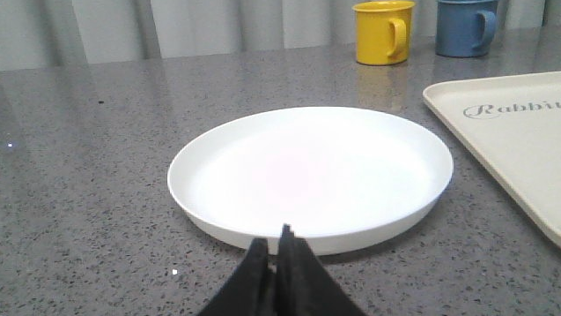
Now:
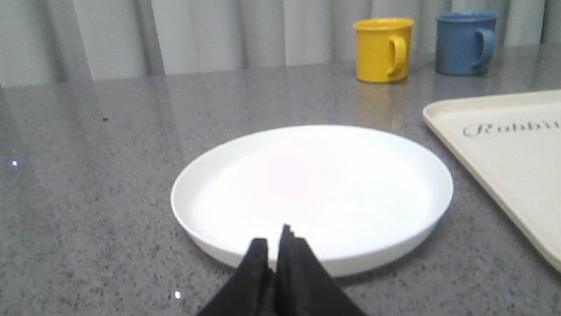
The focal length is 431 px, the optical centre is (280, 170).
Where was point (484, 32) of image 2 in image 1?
[486, 14]
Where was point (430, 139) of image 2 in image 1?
[430, 119]
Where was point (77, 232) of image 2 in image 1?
[73, 212]
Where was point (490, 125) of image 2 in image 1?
[490, 106]
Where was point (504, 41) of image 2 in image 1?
[505, 24]
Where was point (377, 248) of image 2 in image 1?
[375, 224]
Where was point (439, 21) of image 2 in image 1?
[440, 3]
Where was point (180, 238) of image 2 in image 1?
[178, 217]
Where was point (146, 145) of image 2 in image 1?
[143, 127]
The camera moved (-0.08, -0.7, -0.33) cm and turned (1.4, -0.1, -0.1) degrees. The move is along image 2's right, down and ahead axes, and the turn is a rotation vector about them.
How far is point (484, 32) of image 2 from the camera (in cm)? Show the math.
Match in image 1: (486, 14)
Lens distortion: small
Corrected for the turn = (486, 14) rotated by (-1.4, 0.1, 0.1) degrees = (485, 26)
Parallax in y = 26 − 32 = -6 px, too small to triangulate
Depth ≈ 51.8 cm
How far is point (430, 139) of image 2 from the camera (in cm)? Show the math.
Match in image 1: (430, 119)
Lens distortion: small
Corrected for the turn = (430, 119) rotated by (-1.4, 0.1, 0.1) degrees = (431, 130)
Parallax in y = 130 − 139 = -9 px, too small to triangulate
Depth ≈ 38.3 cm
